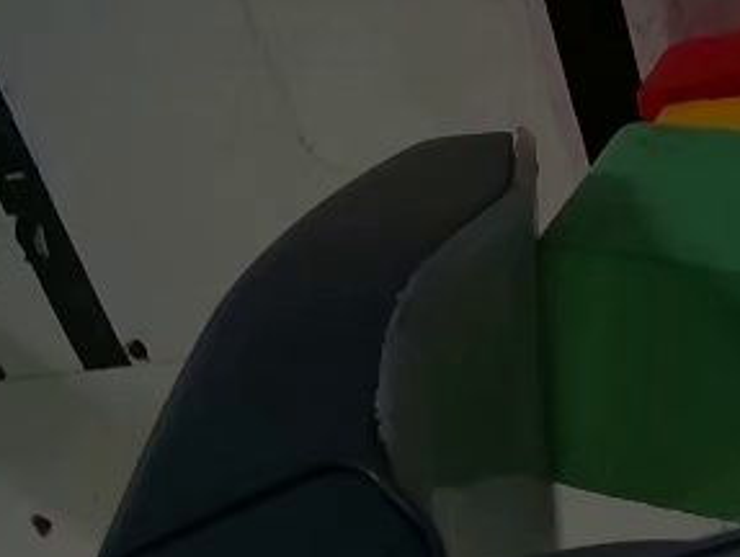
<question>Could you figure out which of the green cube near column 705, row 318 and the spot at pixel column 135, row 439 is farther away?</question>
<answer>the spot at pixel column 135, row 439</answer>
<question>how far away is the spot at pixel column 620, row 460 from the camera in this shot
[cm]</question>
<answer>10.9 centimetres</answer>
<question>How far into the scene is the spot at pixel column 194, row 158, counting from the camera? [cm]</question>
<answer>29.8 centimetres</answer>
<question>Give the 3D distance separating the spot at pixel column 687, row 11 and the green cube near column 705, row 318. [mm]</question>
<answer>144 millimetres</answer>
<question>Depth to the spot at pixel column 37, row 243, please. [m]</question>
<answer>0.338 metres</answer>
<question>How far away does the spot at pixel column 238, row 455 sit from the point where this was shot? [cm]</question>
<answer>7.7 centimetres</answer>
